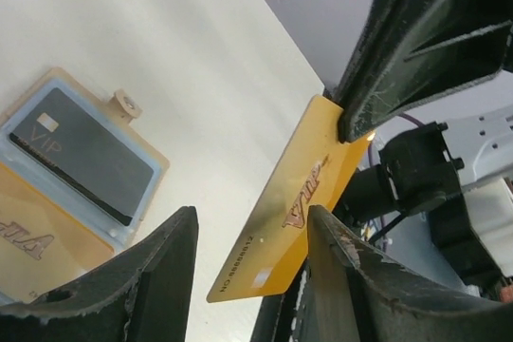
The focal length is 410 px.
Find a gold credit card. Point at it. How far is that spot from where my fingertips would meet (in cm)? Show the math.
Where the fingertips would meet: at (251, 211), depth ≈ 14.9 cm
Gold credit card: at (289, 206), depth ≈ 15.5 cm
Ahead = object depth − fingertip depth = 15.5 − 14.9 = 0.6 cm
Right of the fingertips ≈ 1.4 cm
Down from the fingertips ≈ -0.1 cm
Total distance = √(ahead² + right² + down²) = √(0.6² + 1.4² + (-0.1)²) = 1.5 cm
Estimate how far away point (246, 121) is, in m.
0.439
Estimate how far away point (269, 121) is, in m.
0.481
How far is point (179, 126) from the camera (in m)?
0.349
